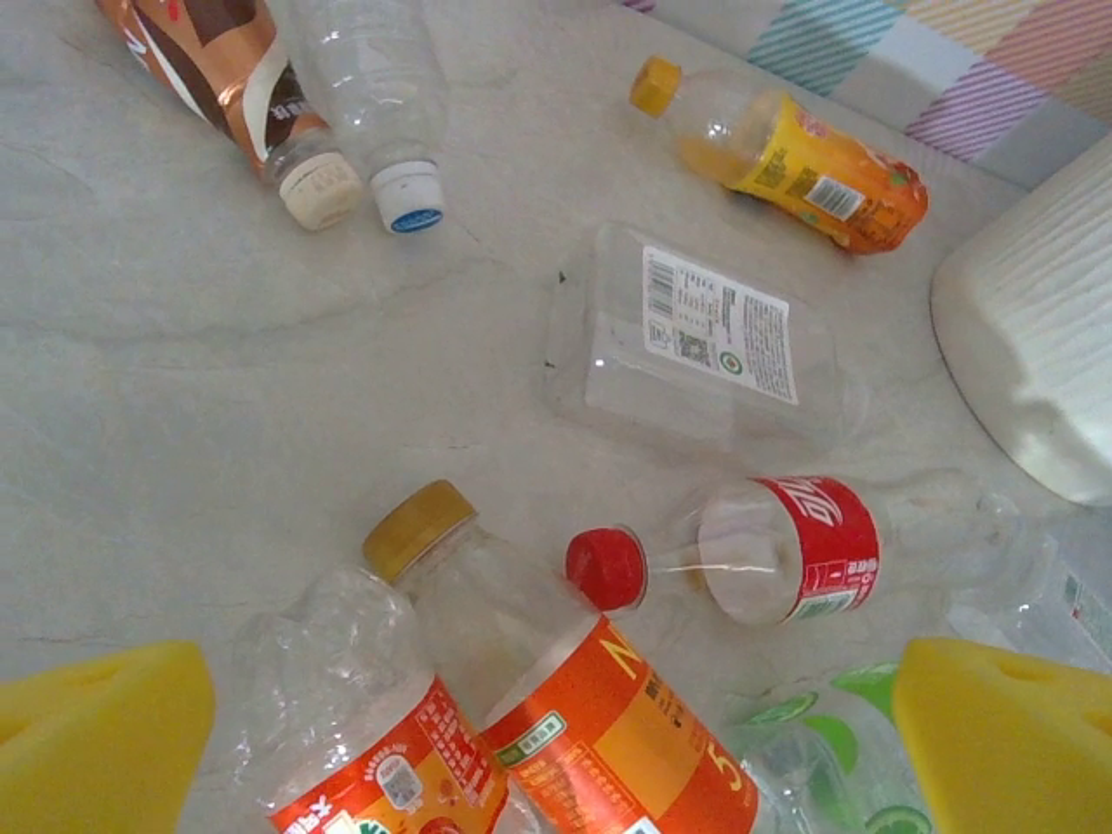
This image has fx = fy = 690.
Which is nearer to us in this shot, the orange bottle at (x=754, y=143) or the white label at (x=723, y=329)?
Answer:
the white label
Determine the length of the orange bottle at (x=754, y=143).
Answer:
~0.203 m
For the log: distance between the orange bottle at (x=754, y=143) and the white label at (x=723, y=329)?
Answer:
~0.160 m
